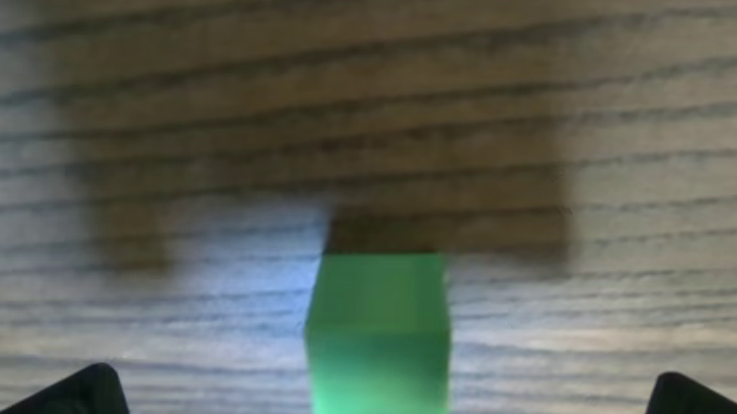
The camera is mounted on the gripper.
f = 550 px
What's the camera's distance to the green cube at (380,345)? Answer in metres. Return JSON.
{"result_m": 0.096}

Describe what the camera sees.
A plain green block sits on a surface with a wood-grain pattern of dark, wavy lines. A dark shadow falls across the surface beyond it, and black gripper tips show at the lower left and lower right corners. The picture is somewhat blurry.

how far the green cube at (380,345) from the point at (40,230)
Answer in metres. Return JSON.
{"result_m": 0.085}

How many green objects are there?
There is one green object.

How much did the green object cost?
The photo can't show what the green object cost.

Distance of the point at (40,230) from the lens? Answer in metres. Return JSON.
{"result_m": 0.126}

